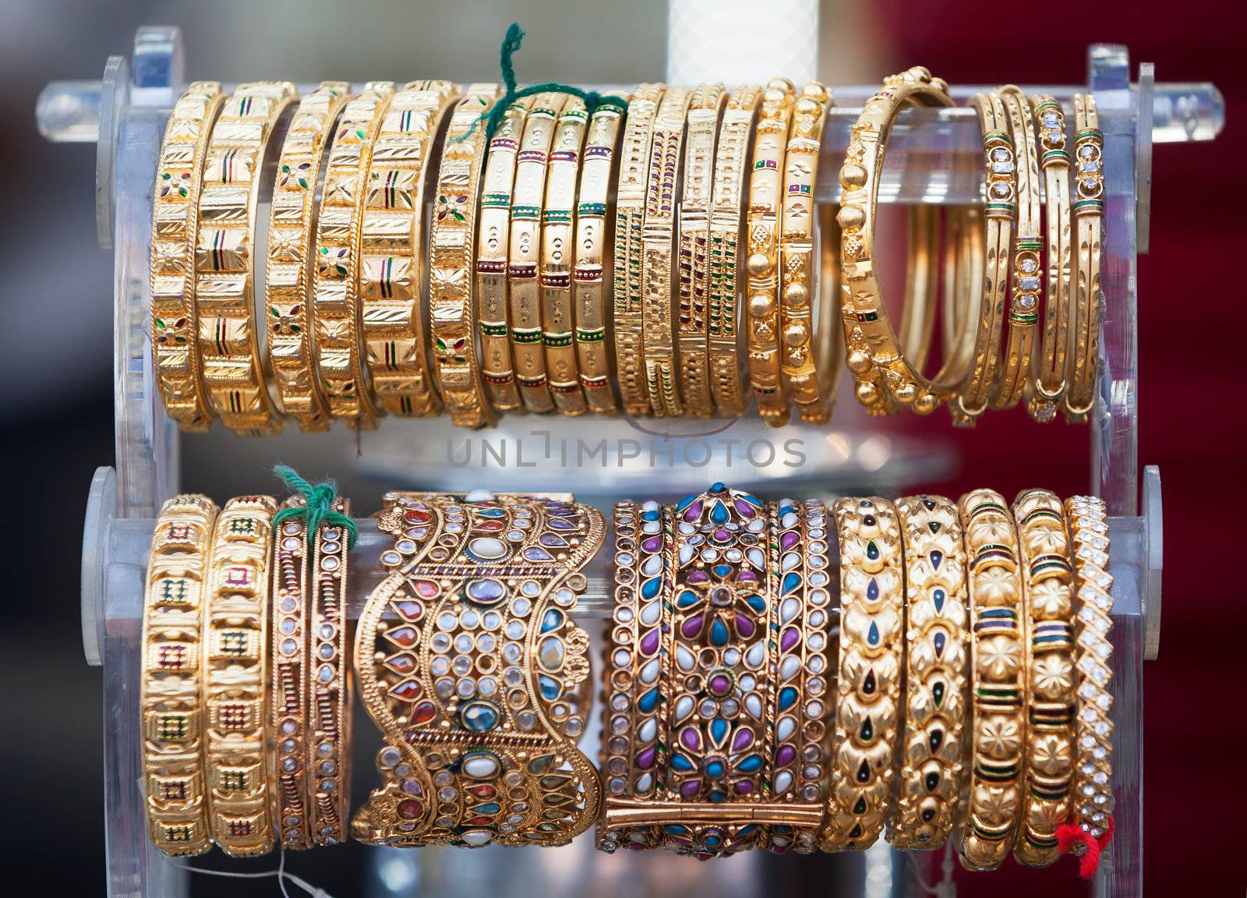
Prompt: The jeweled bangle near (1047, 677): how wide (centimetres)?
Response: 0.8 centimetres.

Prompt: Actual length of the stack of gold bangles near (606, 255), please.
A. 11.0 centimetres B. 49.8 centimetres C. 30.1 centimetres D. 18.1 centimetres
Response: D. 18.1 centimetres

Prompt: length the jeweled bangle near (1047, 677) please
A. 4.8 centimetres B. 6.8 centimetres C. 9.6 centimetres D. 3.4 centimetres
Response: B. 6.8 centimetres

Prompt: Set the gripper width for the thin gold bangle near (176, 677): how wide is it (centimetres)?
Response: 1.1 centimetres.

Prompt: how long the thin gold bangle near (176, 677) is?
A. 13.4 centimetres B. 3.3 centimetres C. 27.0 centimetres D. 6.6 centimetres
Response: D. 6.6 centimetres

